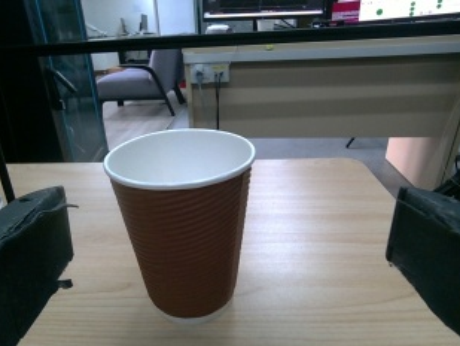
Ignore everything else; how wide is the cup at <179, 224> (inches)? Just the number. 2.7
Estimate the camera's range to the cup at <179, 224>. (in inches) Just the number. 6.5
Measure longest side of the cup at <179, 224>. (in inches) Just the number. 4.8
